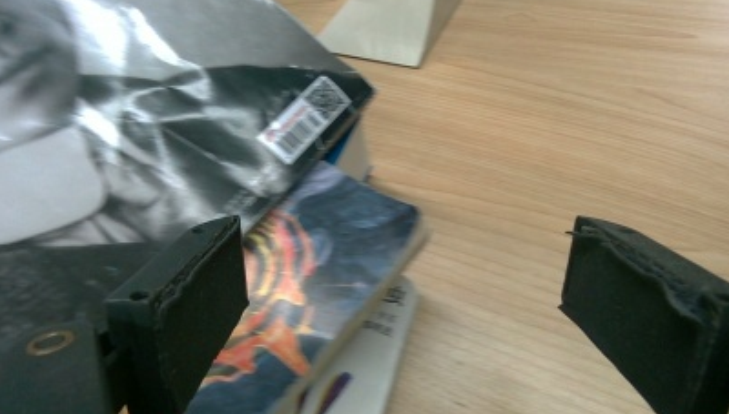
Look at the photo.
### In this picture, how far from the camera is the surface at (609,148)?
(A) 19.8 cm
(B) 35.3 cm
A

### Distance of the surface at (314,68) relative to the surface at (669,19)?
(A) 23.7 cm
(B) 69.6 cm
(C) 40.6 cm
A

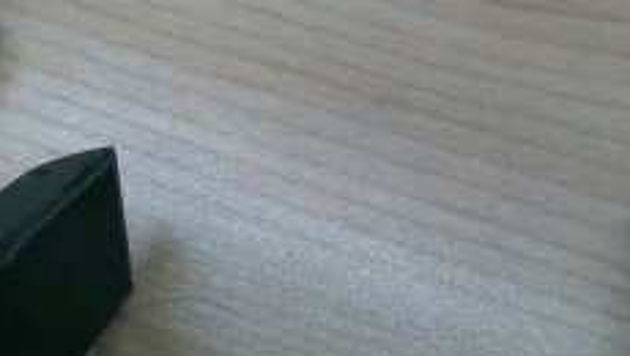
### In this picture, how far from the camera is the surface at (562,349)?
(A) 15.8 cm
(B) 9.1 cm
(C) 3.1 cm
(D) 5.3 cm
B

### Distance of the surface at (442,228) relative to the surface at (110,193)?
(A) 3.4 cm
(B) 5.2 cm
B

